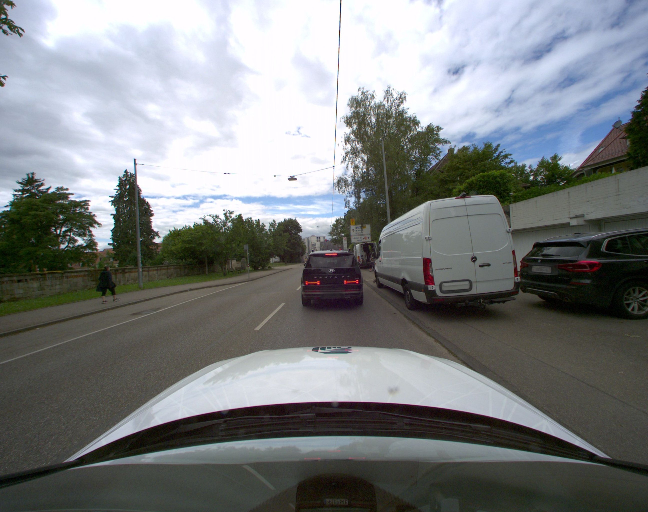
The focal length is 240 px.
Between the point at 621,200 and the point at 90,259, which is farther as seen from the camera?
the point at 90,259

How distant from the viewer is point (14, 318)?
8.08 metres

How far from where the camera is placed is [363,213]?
23451 millimetres

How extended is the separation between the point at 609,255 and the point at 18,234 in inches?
2298

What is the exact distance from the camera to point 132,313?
848 cm

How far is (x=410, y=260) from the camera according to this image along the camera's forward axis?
6.00 metres

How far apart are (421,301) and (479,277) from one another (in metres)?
1.32

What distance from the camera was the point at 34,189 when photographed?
5987 centimetres

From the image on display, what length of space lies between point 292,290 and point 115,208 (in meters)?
51.2

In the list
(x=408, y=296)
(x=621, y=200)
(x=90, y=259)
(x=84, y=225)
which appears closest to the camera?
(x=408, y=296)

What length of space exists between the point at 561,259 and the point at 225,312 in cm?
826

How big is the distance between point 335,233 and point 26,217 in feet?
178

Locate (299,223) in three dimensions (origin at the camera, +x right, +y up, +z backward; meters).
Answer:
(-7.49, 7.95, -62.44)

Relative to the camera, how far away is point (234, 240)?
24110 millimetres

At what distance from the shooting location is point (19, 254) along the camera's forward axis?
122 ft

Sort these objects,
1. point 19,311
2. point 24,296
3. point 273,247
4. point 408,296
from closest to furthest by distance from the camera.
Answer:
point 408,296 → point 19,311 → point 24,296 → point 273,247

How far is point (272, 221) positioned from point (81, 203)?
33167 millimetres

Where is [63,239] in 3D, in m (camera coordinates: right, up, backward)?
(-46.69, 2.69, -42.68)

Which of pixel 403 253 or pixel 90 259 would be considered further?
pixel 90 259

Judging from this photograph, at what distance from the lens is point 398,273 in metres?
7.20

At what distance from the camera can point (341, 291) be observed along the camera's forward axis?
6.82 m

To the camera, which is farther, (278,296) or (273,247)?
(273,247)

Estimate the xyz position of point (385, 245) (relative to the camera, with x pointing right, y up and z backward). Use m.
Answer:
(2.05, 0.32, -8.67)
